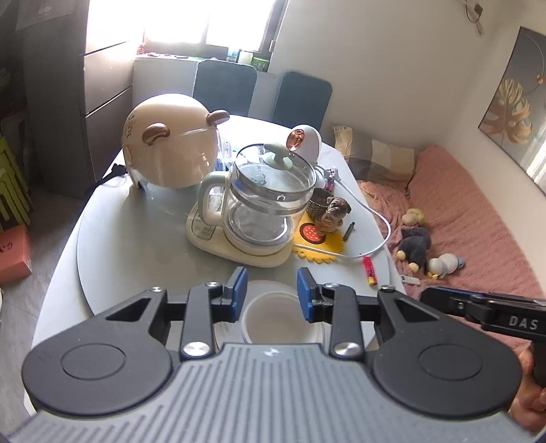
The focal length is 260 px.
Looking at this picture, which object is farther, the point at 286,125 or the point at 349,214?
the point at 286,125

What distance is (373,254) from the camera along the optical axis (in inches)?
25.54

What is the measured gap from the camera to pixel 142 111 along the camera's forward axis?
0.468 metres

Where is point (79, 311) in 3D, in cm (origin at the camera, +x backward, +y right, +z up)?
(-35.4, -36.2, -18.1)

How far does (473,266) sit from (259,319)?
136.7 cm

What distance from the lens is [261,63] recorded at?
1427 millimetres

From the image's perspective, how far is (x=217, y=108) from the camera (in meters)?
1.375

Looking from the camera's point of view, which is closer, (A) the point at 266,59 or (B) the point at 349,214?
(B) the point at 349,214

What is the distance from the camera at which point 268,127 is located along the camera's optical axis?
1.053 meters

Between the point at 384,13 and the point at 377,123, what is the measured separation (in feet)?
2.746

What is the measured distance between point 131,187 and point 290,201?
1.399ft

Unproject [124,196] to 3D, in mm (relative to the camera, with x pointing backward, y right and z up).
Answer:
(-559, -366, 46)

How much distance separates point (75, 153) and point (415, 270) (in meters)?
1.993

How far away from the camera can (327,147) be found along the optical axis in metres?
1.080

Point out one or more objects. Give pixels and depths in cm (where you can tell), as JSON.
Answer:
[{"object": "pale plate", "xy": [273, 286], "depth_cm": 45.4}, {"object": "beige helmet", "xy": [171, 147], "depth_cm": 46.8}, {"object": "glass kettle", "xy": [266, 191]}, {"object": "pink bed", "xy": [471, 222], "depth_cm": 123.3}, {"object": "white bowl", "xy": [280, 320], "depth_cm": 42.9}, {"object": "grey oval table", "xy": [137, 239], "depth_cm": 49.1}]

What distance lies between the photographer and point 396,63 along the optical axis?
1.379m

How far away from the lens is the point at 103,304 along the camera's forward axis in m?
0.370

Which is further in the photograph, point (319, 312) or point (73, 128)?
point (73, 128)
